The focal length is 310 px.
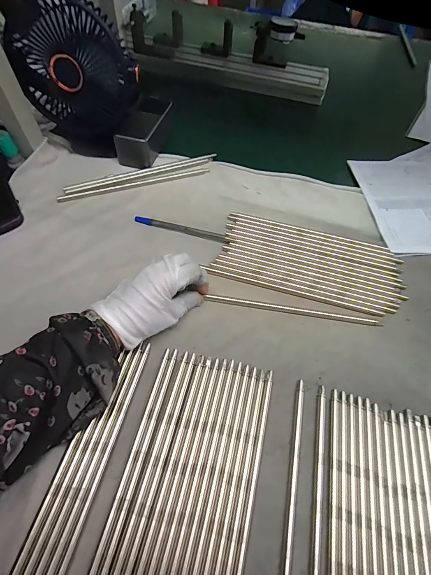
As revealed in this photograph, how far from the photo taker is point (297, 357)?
1.084ft

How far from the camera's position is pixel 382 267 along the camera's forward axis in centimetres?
39.7

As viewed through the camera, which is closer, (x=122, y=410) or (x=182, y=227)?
(x=122, y=410)

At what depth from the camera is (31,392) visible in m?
0.246

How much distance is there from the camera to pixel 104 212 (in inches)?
17.24

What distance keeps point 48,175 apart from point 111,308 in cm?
29.7

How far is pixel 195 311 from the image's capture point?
35.3 centimetres

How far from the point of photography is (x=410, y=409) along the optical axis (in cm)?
30.1

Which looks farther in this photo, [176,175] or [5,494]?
[176,175]

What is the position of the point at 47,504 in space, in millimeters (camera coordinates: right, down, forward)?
(-134, 172, 249)

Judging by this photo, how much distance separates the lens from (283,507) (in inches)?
10.08

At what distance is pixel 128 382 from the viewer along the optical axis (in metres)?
0.304

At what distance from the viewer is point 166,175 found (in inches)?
18.84

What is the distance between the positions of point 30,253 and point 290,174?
389mm

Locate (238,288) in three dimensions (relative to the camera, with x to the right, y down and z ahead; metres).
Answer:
(0.028, 0.001, 0.372)

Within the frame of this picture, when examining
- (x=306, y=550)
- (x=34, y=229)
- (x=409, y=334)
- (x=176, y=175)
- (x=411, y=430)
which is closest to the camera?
(x=306, y=550)

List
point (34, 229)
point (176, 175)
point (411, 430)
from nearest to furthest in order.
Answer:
point (411, 430) < point (34, 229) < point (176, 175)

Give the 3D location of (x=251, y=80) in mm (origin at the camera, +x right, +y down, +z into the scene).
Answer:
(74, -432, 641)

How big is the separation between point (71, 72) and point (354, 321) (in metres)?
0.466

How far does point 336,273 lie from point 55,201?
40.0 centimetres

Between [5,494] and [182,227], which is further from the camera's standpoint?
[182,227]

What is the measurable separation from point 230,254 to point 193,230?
60 mm

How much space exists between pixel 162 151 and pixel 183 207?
0.147m
